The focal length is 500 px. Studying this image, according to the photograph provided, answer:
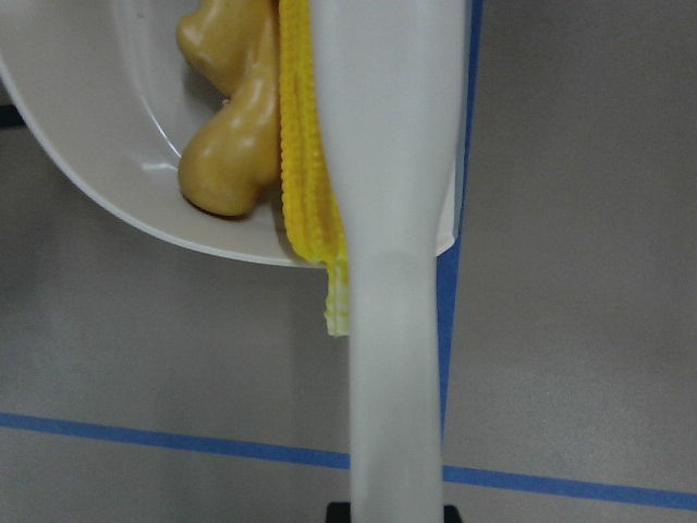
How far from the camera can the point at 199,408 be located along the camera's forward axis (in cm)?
28.6

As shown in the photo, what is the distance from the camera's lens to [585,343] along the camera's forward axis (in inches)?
9.48

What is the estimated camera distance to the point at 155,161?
23.3 cm

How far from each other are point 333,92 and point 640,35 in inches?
5.74

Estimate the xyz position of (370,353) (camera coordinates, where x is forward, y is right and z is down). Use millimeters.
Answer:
(127, 5, 24)

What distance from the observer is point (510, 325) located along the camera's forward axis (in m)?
0.244

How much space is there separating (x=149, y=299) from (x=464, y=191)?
0.174 meters

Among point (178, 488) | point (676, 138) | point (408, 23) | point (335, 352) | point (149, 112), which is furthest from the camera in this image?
point (178, 488)

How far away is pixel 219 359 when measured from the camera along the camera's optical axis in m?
0.276

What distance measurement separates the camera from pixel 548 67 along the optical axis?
0.208 m

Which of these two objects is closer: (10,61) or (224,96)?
(10,61)

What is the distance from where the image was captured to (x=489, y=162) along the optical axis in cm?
22.3

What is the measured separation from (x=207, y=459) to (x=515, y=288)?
20.0 centimetres

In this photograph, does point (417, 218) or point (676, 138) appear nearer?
point (417, 218)

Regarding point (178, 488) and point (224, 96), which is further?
point (178, 488)

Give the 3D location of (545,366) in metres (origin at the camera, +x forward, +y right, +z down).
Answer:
(0.247, 0.096, 0.052)

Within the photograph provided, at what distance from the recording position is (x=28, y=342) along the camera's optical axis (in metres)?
0.293

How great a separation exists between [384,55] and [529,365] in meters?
0.178

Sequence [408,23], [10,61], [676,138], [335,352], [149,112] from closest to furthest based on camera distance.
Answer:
[408,23] → [10,61] → [676,138] → [149,112] → [335,352]

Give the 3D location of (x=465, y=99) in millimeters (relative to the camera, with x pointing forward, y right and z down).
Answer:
(215, 49, -68)

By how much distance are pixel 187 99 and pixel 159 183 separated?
0.139 ft

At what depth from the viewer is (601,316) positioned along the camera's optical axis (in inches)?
9.28

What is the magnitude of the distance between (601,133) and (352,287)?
0.145 meters
